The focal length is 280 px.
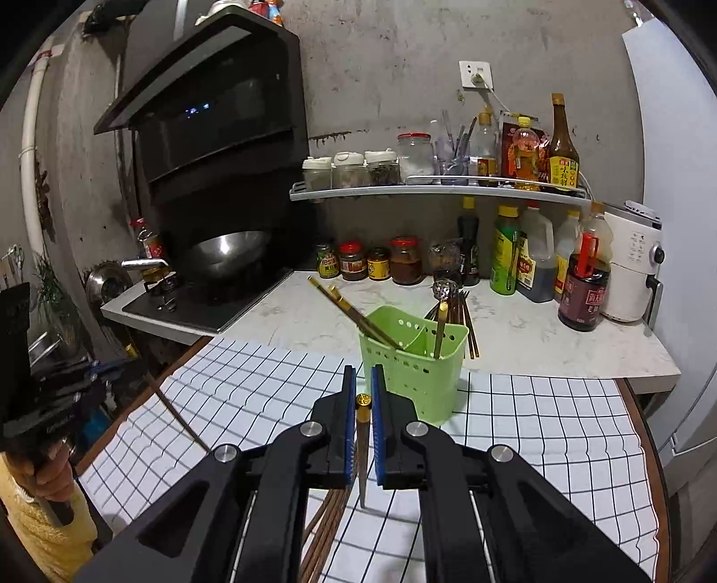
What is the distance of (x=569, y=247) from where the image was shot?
0.56m

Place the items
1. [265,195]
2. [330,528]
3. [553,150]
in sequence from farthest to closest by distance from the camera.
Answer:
1. [265,195]
2. [553,150]
3. [330,528]

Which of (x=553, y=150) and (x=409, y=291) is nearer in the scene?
(x=553, y=150)

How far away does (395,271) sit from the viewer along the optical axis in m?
0.79

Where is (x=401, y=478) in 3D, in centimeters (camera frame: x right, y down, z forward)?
(1.0, 4.5, 6.2)

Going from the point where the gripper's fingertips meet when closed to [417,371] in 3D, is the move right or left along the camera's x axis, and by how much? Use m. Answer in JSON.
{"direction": "right", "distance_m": 0.068}

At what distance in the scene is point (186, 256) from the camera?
0.82 meters

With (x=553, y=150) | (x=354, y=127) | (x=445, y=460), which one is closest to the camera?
(x=445, y=460)

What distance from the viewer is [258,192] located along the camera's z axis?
837 millimetres

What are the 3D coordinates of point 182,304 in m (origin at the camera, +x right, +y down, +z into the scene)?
(-0.617, -0.007, 0.802)

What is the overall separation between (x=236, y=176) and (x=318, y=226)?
1.184 ft

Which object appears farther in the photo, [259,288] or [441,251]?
[259,288]

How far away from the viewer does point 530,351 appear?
48.0 cm

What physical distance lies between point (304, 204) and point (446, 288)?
20.10 inches

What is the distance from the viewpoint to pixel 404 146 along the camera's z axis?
1.974 feet

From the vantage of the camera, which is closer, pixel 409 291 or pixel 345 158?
pixel 345 158

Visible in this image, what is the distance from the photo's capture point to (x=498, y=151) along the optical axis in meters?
0.56

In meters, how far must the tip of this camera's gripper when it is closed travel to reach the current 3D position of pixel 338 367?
0.39

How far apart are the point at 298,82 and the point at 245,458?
3.052ft

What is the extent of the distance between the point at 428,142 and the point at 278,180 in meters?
0.48

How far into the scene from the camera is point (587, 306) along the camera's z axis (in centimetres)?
47.0

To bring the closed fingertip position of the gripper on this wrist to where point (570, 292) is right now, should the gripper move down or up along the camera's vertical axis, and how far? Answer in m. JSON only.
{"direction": "up", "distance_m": 0.069}

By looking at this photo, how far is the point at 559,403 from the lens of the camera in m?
0.35

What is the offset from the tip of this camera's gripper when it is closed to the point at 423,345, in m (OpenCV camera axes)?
(0.089, 0.021, 0.269)

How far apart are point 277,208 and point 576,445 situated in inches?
38.95

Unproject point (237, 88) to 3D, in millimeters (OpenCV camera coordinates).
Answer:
(-413, -723, 629)

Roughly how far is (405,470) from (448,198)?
0.76m
